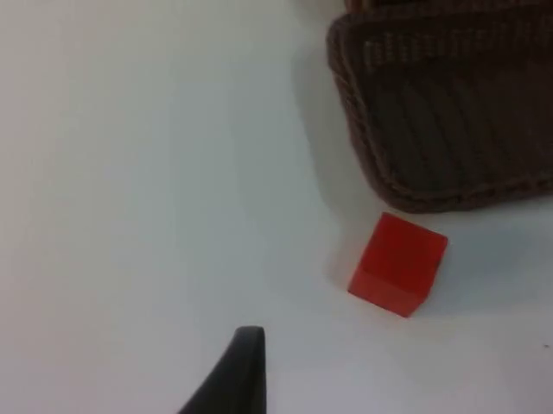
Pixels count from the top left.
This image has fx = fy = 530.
From the image, the width of the red cube located at (397, 265) is estimated at 4.9 cm.
From the viewpoint of this photo, the red cube located at (397, 265) is 35.3 cm away.
